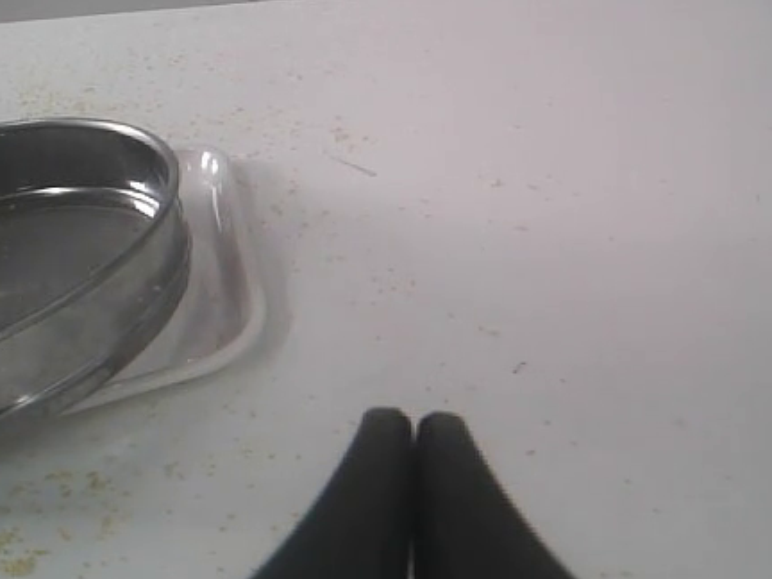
axial distance tip to the tray near [215, 324] (cm):
26
L/R of the tray near [215, 324] w.r.t. gripper:
left
